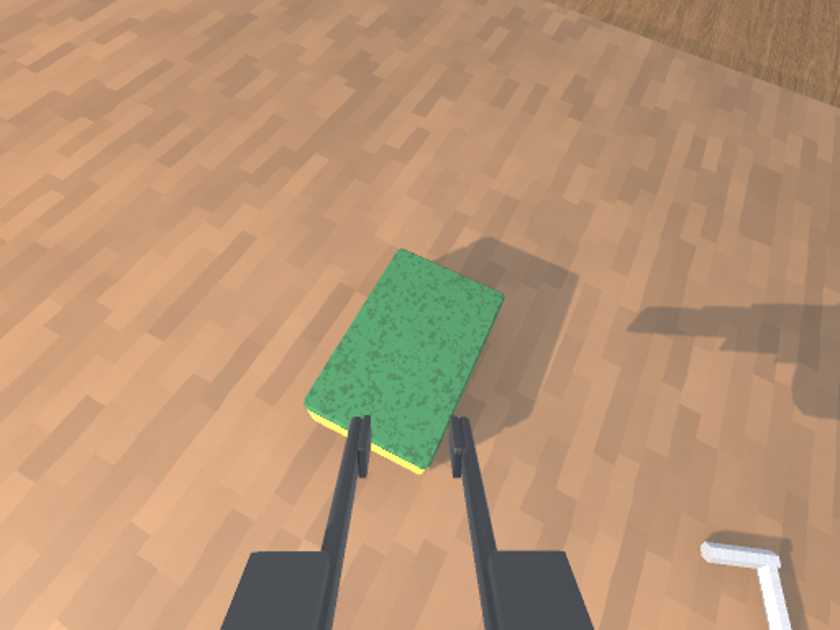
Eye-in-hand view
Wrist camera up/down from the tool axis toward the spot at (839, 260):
Up
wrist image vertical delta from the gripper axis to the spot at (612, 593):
Down 4 inches
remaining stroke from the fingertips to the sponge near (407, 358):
2 inches
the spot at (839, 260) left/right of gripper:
Right
